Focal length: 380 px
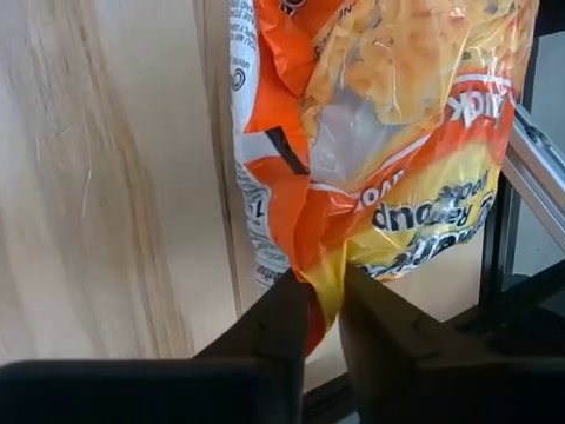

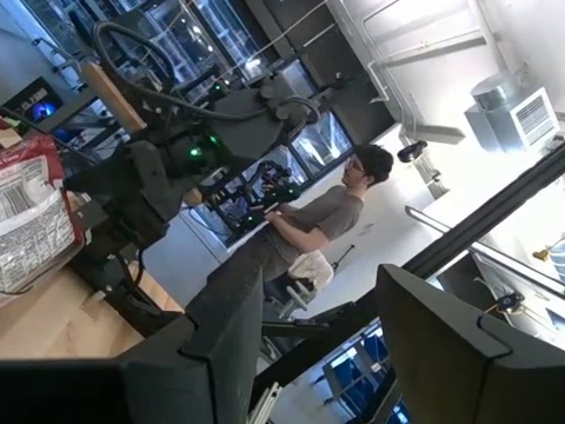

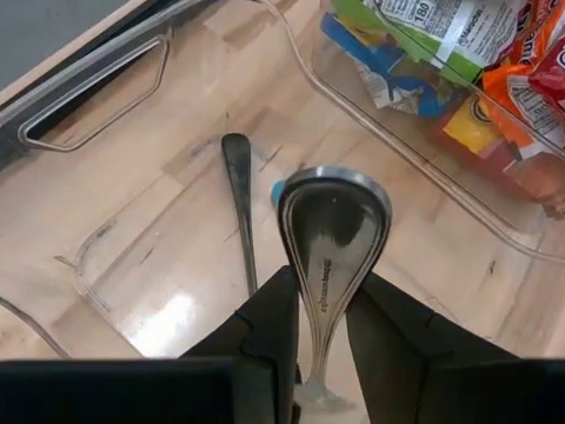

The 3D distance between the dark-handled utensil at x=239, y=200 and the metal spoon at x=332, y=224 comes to 7.1 in.
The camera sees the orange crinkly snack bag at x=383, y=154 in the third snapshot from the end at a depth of 3.9 in.
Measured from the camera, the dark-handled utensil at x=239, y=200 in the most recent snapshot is 10.1 in away.
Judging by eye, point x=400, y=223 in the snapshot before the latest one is 198.6 in from the camera.
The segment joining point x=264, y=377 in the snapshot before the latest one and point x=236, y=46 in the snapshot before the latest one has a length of 170.5 in.
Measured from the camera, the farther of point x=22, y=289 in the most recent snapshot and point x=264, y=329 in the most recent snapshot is point x=22, y=289 in the most recent snapshot.
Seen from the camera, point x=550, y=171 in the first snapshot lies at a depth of 6.8 in.
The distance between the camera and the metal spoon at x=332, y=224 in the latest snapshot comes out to 3.2 in.
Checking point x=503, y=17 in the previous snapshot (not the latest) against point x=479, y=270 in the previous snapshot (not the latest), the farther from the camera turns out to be point x=479, y=270 in the previous snapshot (not the latest).
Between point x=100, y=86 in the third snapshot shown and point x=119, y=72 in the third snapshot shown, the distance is 0.7 in.
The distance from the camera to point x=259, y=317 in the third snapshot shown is 2.8 in.
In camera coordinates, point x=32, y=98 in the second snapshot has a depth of 83.2 in.
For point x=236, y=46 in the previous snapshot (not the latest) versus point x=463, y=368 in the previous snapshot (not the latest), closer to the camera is point x=463, y=368 in the previous snapshot (not the latest).
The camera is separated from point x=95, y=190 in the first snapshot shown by 4.3 in.
